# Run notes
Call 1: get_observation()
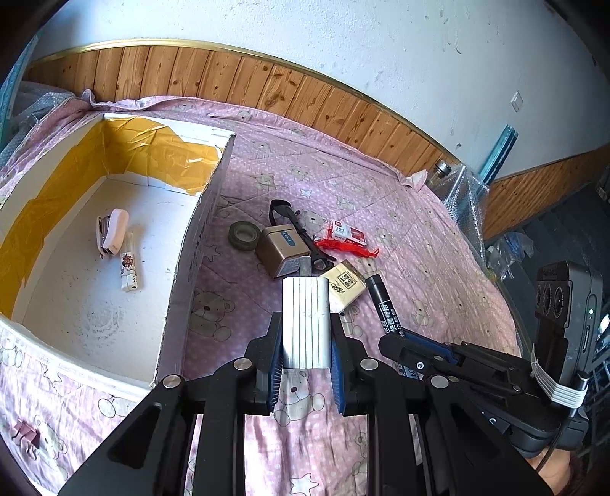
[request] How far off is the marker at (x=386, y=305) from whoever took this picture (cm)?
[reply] Looks like 17.4 cm.
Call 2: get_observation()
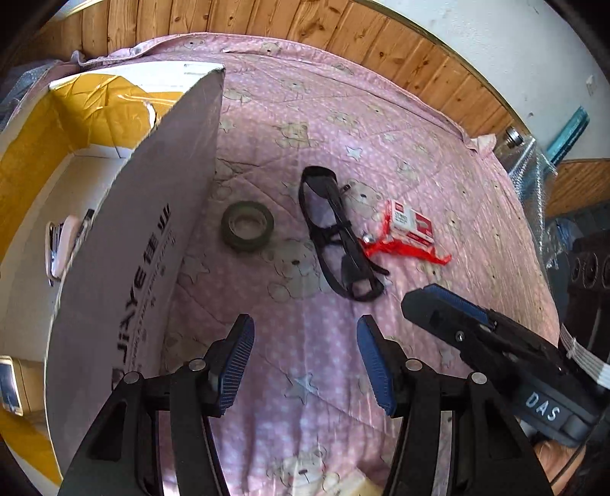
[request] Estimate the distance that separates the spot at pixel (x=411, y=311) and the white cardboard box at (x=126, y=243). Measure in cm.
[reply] Close to 14.0 cm.
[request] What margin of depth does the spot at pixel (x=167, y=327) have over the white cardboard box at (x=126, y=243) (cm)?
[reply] The spot at pixel (x=167, y=327) is 7.9 cm farther back.
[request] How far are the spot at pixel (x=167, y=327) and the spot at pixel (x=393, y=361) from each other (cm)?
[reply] About 15.9 cm.
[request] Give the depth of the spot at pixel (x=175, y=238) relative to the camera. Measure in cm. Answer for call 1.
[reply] The spot at pixel (x=175, y=238) sits about 27.7 cm away.
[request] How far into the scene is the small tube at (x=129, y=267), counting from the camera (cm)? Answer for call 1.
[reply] The small tube at (x=129, y=267) sits about 21.2 cm away.
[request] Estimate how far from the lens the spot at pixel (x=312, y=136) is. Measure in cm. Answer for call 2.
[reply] It's roughly 29.4 cm from the lens.
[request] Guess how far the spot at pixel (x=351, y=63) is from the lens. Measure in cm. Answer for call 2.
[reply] 39.7 cm, roughly.
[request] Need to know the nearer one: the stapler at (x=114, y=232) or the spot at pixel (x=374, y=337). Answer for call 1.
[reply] The stapler at (x=114, y=232) is closer to the camera.
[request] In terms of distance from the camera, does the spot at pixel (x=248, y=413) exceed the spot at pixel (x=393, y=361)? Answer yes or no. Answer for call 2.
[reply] Yes.
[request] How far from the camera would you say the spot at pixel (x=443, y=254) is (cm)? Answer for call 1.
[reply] The depth is 59.0 cm.
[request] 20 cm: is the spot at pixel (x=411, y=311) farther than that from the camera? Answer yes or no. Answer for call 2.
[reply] No.
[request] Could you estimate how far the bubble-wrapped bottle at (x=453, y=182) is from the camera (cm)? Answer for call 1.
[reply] It's about 86.5 cm away.
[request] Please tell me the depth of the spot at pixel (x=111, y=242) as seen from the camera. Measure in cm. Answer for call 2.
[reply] The depth is 6.3 cm.
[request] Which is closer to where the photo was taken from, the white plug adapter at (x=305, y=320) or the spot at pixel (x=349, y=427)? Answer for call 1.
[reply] The closer one is the white plug adapter at (x=305, y=320).
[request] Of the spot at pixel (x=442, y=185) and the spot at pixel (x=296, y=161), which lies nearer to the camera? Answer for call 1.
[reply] The spot at pixel (x=296, y=161).
